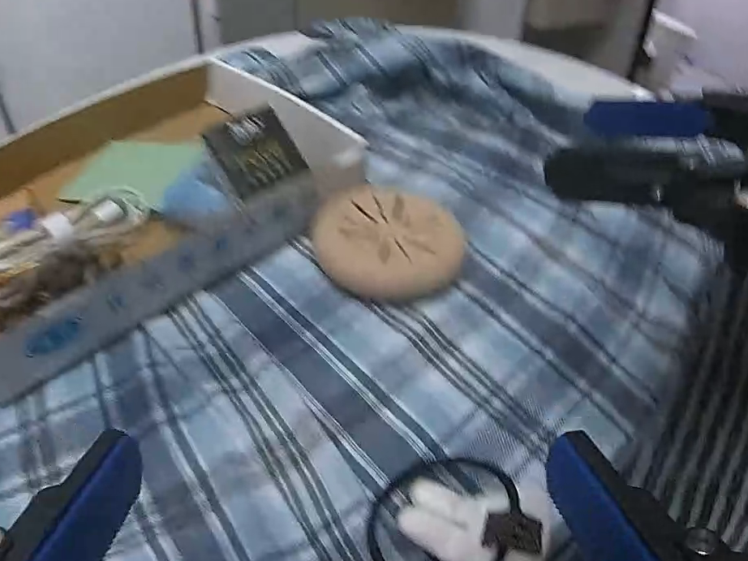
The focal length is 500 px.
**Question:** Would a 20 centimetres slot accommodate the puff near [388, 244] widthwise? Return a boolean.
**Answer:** true

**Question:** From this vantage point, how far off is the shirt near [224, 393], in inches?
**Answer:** 8.1 inches

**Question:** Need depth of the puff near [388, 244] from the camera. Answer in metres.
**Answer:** 0.252 metres

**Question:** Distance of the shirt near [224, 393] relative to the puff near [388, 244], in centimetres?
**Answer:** 11.0 centimetres

